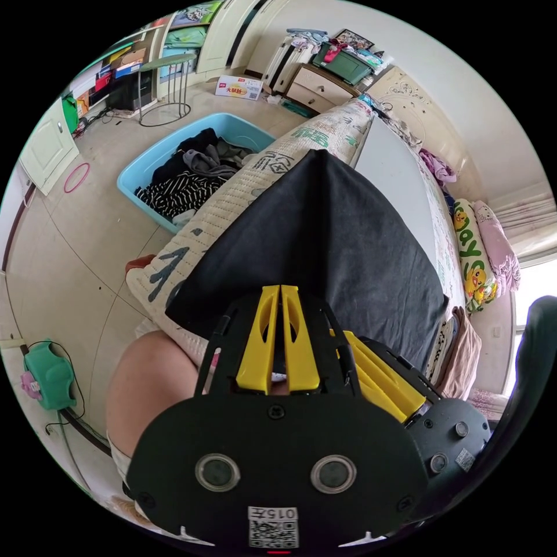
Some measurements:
The real-world distance between the spot at pixel x=293, y=242 and the spot at pixel x=187, y=338 is approximately 7.9 in.
From the viewpoint of this photo, the spot at pixel x=203, y=234 is 8.2 in away.
The vector from the spot at pixel x=203, y=234 to the spot at pixel x=202, y=183 has a length of 21.1 in.
